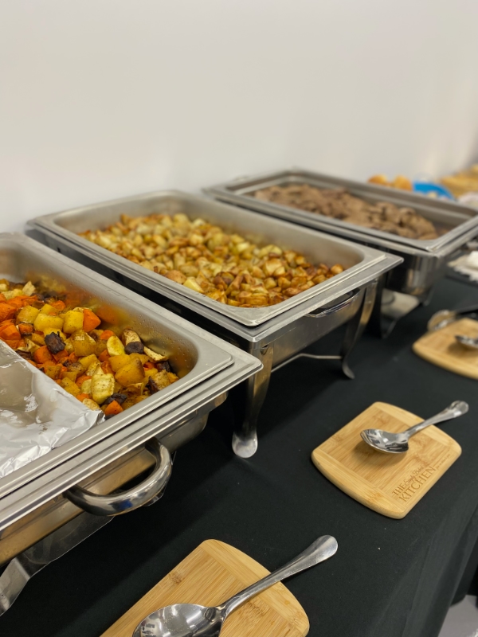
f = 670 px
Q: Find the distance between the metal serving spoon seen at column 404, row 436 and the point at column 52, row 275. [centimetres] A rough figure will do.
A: 52 cm
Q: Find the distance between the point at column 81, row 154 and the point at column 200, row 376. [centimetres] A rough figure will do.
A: 53 cm
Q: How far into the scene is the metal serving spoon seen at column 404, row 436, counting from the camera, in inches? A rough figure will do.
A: 35 in
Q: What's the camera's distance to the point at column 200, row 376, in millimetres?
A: 712 mm
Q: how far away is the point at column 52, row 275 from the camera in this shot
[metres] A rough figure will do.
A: 0.91 m
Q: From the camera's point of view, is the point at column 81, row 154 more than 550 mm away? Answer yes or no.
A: yes
